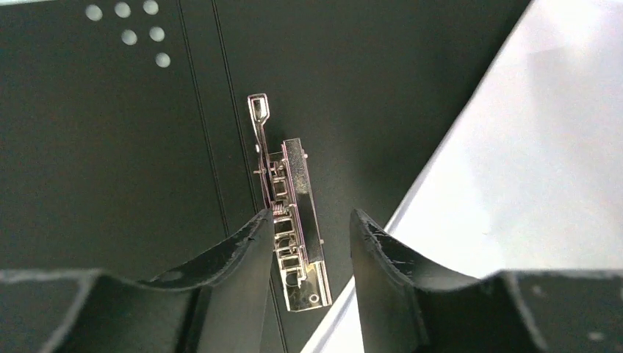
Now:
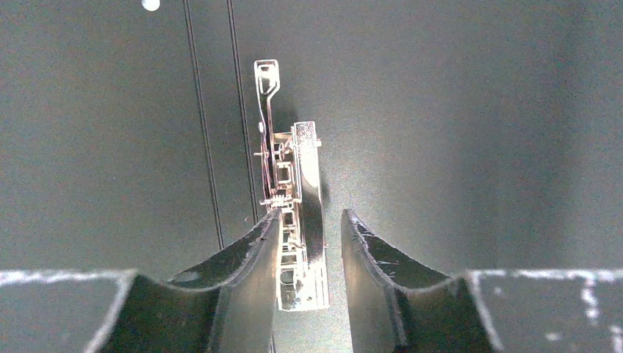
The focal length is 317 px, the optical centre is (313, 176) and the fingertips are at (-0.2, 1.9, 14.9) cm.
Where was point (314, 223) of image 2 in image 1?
[310, 225]
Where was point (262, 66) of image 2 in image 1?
[254, 99]
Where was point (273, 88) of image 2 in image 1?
[265, 116]
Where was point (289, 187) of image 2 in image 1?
[286, 198]
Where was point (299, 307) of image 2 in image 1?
[305, 307]
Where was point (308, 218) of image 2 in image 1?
[305, 224]
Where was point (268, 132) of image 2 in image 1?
[264, 152]
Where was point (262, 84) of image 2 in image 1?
[255, 114]
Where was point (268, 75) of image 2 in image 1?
[259, 106]
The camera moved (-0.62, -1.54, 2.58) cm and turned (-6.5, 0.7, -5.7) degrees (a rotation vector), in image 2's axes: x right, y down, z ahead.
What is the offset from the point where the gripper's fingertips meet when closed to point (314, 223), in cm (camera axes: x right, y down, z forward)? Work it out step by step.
Same point in image 1: (310, 225)
Lens distortion: small
Corrected for the turn = (310, 225) rotated by (6.5, -0.7, 5.7) degrees = (303, 188)
Disparity in y = 188 - 223 = -35 px
Pixels from centre = 188 - 176 = 12 px
Depth = (focal length * move down - pixels from centre * move ahead) / disparity = (317 * (-1.54) - 12 * 2.58) / (-35) = (-488.18 - 30.96) / (-35) = -519.14 / (-35) = 14.8 cm
Right of the camera = (x - centre x) * depth / focal length = (314 - 313) * 14.8 / 317 = 0.0 cm
Down from the camera = (y - centre y) * depth / focal length = (223 - 176) * 14.8 / 317 = 2.2 cm
From the fingertips = (right, down, depth) - fingertips = (0.0, 2.2, 14.8) - (-0.2, 1.9, 14.9) = (0.2, 0.3, -0.1) cm
Would the fingertips close on that exact spot? yes
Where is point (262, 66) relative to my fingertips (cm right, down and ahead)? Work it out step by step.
Same point in image 1: (254, 99)
Lens distortion: small
Corrected for the turn = (254, 99) rotated by (6.5, -0.7, 5.7) degrees = (258, 54)
Disparity in y = 54 - 66 = -12 px
Pixels from centre = 54 - 176 = -122 px
Depth = (focal length * move down - pixels from centre * move ahead) / disparity = (317 * (-1.54) - (-122) * 2.58) / (-12) = (-488.18 - (-314.76)) / (-12) = -173.42 / (-12) = 14.5 cm
Right of the camera = (x - centre x) * depth / focal length = (262 - 313) * 14.5 / 317 = -2.3 cm
Down from the camera = (y - centre y) * depth / focal length = (66 - 176) * 14.5 / 317 = -5.0 cm
From the fingertips = (right, down, depth) - fingertips = (-2.3, -5.0, 14.5) - (-0.2, 1.9, 14.9) = (-2.1, -6.9, -0.4) cm
Would the fingertips close on that exact spot? no
